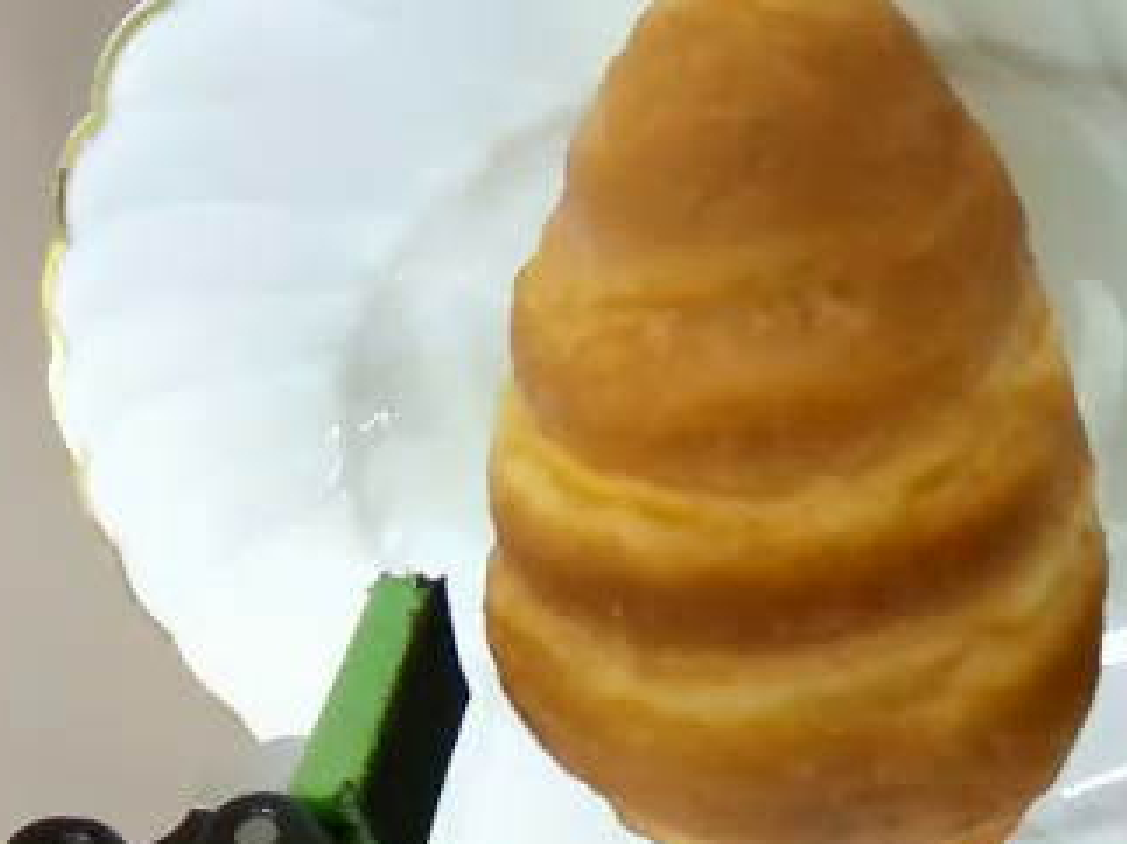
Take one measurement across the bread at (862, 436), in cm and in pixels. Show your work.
Real size ≈ 5.7 cm
Edge pixels: (499, 426), (1084, 443)
Size in pixels = sqrt((1084 - 499)^2 + (443 - 426)^2) = 585 px
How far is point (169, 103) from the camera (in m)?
0.126
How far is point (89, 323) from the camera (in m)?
0.145
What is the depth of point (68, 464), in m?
0.183
